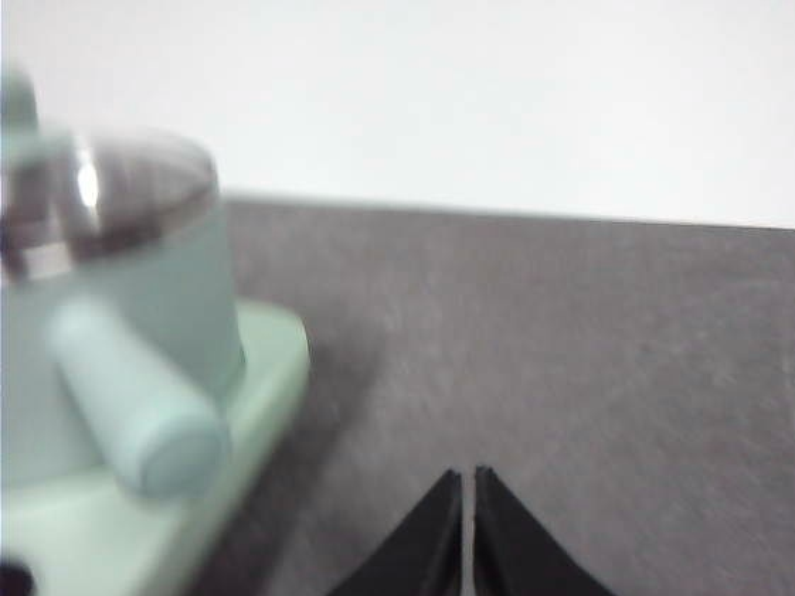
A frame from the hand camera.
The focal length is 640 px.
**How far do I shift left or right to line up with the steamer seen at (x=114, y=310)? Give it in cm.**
12.5 centimetres left

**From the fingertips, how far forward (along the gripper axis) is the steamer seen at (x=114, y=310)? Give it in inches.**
Approx. 4.4 inches

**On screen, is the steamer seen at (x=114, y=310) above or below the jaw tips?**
Above

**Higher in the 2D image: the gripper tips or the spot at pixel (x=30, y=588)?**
The gripper tips

